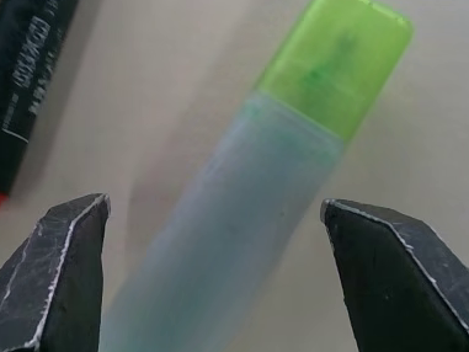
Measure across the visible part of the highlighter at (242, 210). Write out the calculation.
True size: about 2.6 cm
Opposite edges: (194, 179), (288, 240)
Size in the image = sqrt((288 - 194)^2 + (240 - 179)^2) = 112 px
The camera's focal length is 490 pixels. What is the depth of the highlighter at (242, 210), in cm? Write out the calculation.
Distance = focal length * true size / size in the image = 490 * 2.6 / 112 = 11.4 cm
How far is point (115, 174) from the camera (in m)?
0.126
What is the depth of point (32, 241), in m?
0.074
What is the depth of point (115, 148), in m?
0.127
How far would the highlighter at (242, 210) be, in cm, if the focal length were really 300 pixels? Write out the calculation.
Distance = focal length * true size / size in the image = 300 * 2.6 / 112 = 7.0 cm
